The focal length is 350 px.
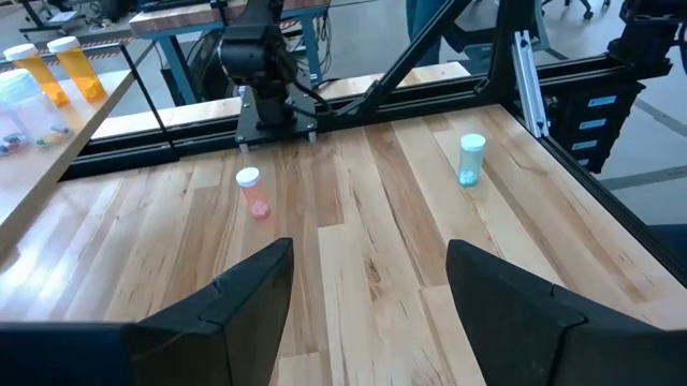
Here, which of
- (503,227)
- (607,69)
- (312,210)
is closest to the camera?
(503,227)

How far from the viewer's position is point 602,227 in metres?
0.35

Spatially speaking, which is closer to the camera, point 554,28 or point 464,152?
point 464,152

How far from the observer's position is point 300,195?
1.463 feet

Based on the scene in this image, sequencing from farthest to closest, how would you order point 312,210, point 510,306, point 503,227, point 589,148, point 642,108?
point 642,108 > point 589,148 > point 312,210 > point 503,227 > point 510,306

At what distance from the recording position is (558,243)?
0.35 meters

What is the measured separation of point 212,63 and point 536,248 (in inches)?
84.19

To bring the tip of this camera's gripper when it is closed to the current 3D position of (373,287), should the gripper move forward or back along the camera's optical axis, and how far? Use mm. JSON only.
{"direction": "forward", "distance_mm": 225}

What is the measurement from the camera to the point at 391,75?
0.50m

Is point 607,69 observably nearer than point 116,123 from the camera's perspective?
Yes

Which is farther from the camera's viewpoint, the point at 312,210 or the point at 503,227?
the point at 312,210

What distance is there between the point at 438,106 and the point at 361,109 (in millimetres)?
123

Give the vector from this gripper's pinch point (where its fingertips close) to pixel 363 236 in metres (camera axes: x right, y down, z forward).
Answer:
(0.009, 0.025, 0.273)

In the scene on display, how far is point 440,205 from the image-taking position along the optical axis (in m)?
0.41

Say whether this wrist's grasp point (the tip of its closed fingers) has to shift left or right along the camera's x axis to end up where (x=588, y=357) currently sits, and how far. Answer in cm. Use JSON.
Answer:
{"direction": "right", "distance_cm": 2.9}

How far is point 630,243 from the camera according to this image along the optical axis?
1.104 ft

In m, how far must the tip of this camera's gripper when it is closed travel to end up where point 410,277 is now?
0.24

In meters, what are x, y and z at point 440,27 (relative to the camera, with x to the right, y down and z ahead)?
(0.126, -0.224, 0.459)

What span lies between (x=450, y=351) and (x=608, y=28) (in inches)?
133.14

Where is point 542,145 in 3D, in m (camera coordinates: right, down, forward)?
(0.265, -0.069, 0.466)

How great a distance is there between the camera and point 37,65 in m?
0.32

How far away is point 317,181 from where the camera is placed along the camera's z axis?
0.46 meters

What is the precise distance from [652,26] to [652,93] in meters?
2.08

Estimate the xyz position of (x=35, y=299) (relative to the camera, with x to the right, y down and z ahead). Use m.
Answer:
(-0.330, 0.111, 0.367)

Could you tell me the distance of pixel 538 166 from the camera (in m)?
0.43

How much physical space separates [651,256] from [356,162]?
33.2 cm

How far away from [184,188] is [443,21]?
0.42 meters
